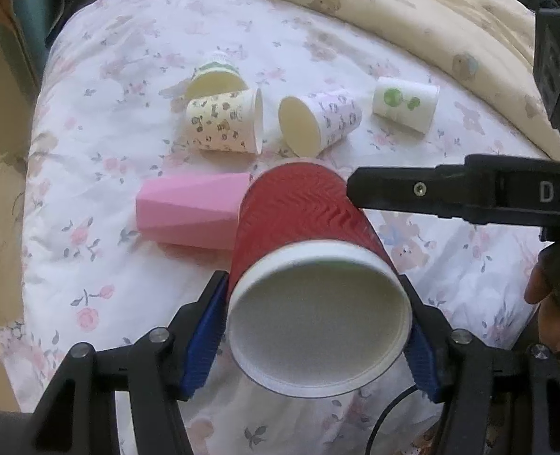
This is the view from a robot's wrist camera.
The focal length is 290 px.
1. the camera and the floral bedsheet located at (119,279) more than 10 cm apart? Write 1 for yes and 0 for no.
1
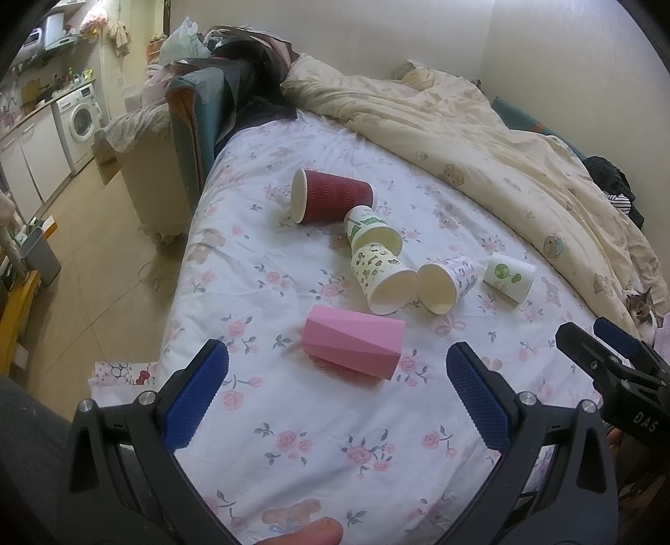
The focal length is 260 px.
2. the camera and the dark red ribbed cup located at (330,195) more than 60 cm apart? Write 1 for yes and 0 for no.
0
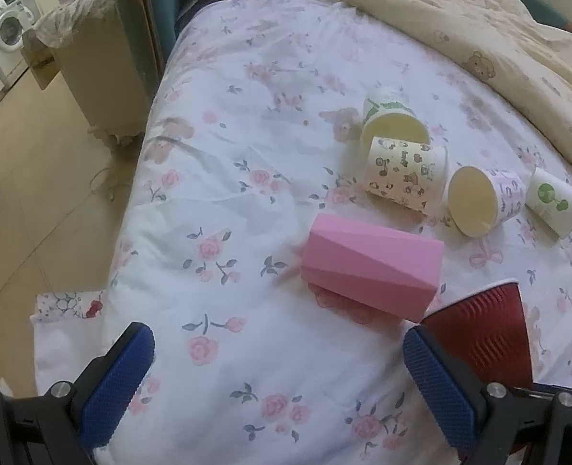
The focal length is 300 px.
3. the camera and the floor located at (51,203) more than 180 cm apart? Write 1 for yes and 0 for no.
0
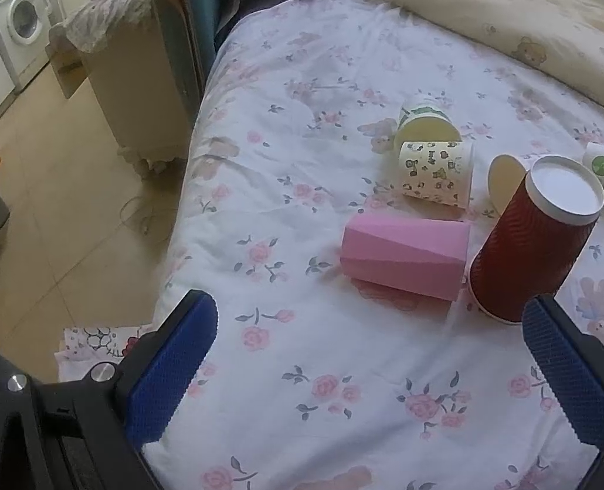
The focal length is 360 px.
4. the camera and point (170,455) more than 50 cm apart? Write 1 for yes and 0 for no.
0
